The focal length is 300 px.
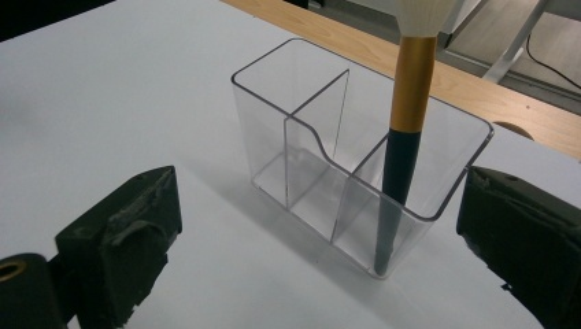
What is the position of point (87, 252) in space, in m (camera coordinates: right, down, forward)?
(-0.039, 0.017, 0.057)

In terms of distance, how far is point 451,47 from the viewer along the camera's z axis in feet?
5.010

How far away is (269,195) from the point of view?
0.767ft

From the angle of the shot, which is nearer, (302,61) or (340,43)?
(302,61)

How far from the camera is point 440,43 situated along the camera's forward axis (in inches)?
59.95

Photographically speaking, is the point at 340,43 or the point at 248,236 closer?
the point at 248,236

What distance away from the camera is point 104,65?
348 mm

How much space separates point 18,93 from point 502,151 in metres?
0.485

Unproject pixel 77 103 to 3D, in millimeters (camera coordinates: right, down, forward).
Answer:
(-221, -63, 307)

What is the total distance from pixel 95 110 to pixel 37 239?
13.9 centimetres

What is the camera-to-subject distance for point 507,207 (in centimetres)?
7.3

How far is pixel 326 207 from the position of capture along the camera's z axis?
178 mm

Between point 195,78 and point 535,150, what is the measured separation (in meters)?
0.341

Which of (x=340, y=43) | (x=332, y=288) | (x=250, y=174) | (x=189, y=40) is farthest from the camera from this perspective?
(x=340, y=43)

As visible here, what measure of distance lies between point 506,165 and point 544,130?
4.04 inches

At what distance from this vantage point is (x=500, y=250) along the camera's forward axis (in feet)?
0.249

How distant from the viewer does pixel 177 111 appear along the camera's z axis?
0.981ft

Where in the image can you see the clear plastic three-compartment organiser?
(356, 161)
